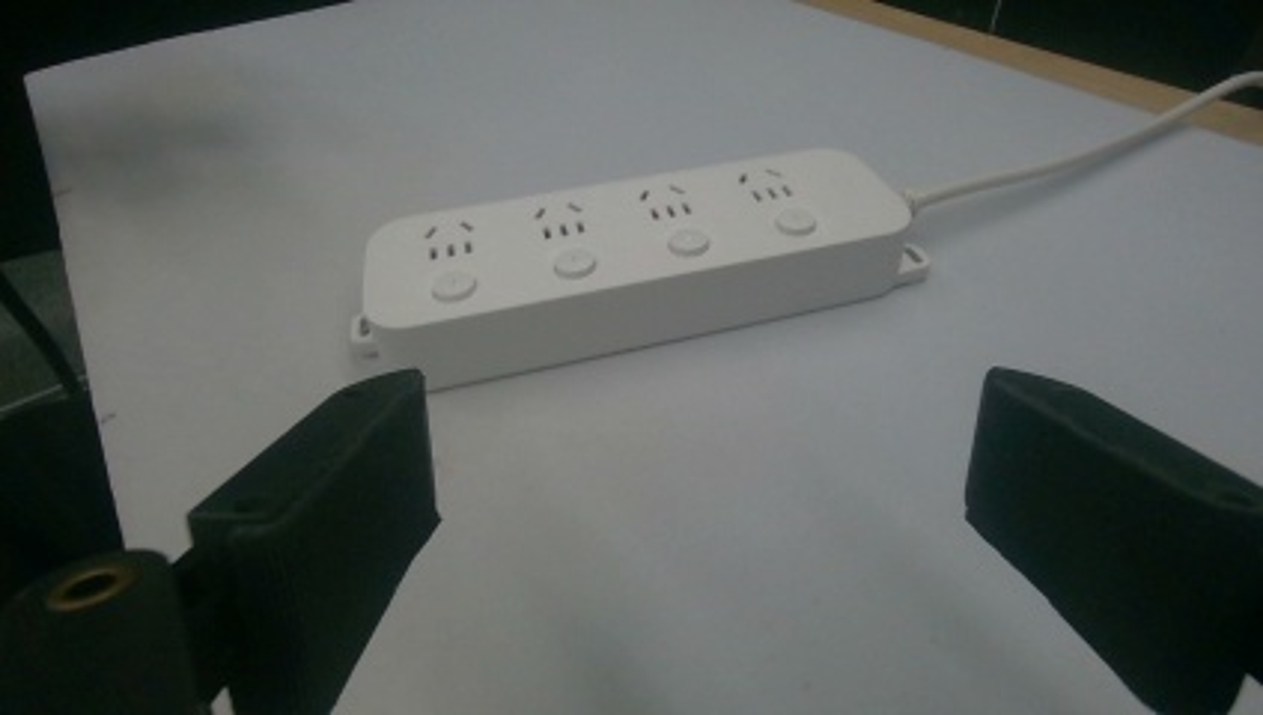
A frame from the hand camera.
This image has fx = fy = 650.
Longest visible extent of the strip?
Approximately 20.0 centimeters.

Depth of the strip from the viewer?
It's 23.2 centimeters away.

